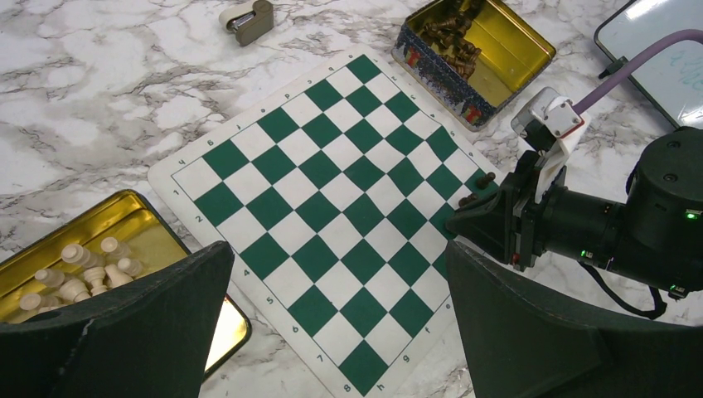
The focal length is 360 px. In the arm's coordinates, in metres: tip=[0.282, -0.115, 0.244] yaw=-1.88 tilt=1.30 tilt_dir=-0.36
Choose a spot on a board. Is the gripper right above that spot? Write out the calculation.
Board: at (326, 182)
Where the gripper would land: (297, 316)
Offset right in the picture: about 0.023 m
Offset up in the picture: about 0.147 m
Picture right, in the arm's axes = (cos(yaw), sin(yaw)) = (cos(-1.88), sin(-1.88)) = (-0.304, -0.953)
Picture up, in the arm's axes = (-sin(yaw), cos(yaw)) = (0.953, -0.304)
Move = offset right * picture right + offset up * picture up = 0.023 * (-0.304, -0.953) + 0.147 * (0.953, -0.304) = (0.133, -0.067) m
Target = tip + move = (0.282, -0.115) + (0.133, -0.067) = (0.415, -0.182) m
Distance to move = sqrt(0.133^2 + (-0.067)^2) = 0.149 m
Lined up (within 0.02 m)? 0.149 >= 0.02, so no
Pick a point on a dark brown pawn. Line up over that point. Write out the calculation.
Dark brown pawn: at (482, 182)
Where the gripper would land: (297, 316)
Offset right in the picture: about 0.217 m
Offset up in the picture: about 0.163 m
Picture right, in the arm's axes = (cos(yaw), sin(yaw)) = (cos(-1.88), sin(-1.88)) = (-0.304, -0.953)
Picture up, in the arm's axes = (-sin(yaw), cos(yaw)) = (0.953, -0.304)
Move = offset right * picture right + offset up * picture up = 0.217 * (-0.304, -0.953) + 0.163 * (0.953, -0.304) = (0.089, -0.256) m
Target = tip + move = (0.282, -0.115) + (0.089, -0.256) = (0.371, -0.371) m
Distance to move = sqrt(0.089^2 + (-0.256)^2) = 0.271 m
Lined up to begin with (within 0.02 m)? 0.271 >= 0.02, so no
